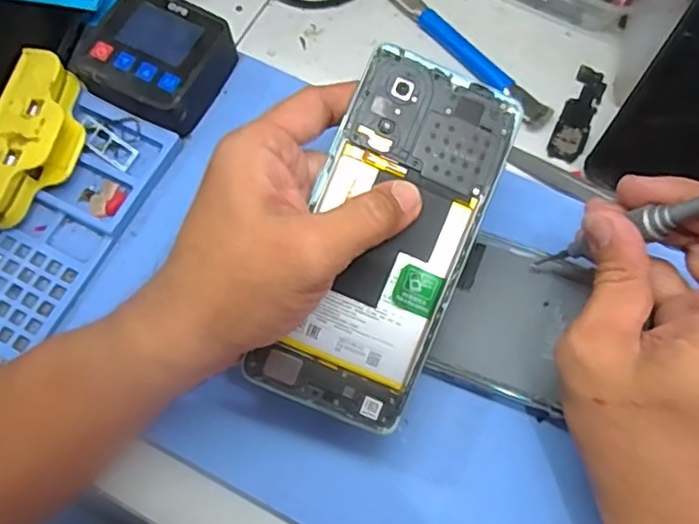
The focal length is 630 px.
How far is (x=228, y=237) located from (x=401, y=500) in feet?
0.499

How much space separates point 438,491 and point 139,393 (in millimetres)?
145

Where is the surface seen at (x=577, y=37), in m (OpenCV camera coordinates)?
(0.148, -0.145, 0.406)

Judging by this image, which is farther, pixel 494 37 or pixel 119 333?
pixel 494 37

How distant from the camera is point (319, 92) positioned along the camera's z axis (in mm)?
280

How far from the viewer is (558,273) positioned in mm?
327

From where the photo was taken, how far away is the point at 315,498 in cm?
30.1

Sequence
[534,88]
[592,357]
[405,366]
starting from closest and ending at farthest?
1. [592,357]
2. [405,366]
3. [534,88]

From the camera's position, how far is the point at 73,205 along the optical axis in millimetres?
352

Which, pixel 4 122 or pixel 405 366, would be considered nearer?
pixel 405 366

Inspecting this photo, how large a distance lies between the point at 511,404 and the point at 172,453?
0.552 feet

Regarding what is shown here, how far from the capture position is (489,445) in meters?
0.306

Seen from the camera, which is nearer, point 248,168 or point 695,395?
point 695,395

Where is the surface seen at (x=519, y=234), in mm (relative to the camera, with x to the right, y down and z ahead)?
(95, -15, 349)

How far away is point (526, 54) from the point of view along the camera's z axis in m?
0.401

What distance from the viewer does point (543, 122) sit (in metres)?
0.376

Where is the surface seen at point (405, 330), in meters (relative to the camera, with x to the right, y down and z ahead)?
(0.025, 0.031, 0.282)

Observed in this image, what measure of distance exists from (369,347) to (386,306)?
0.020 metres

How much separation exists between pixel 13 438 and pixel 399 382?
0.534 feet

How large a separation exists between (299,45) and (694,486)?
32.5 cm

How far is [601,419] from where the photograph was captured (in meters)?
0.236

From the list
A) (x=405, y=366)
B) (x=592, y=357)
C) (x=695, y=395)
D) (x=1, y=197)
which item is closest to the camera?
(x=695, y=395)

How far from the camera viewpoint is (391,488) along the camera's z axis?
0.982 ft
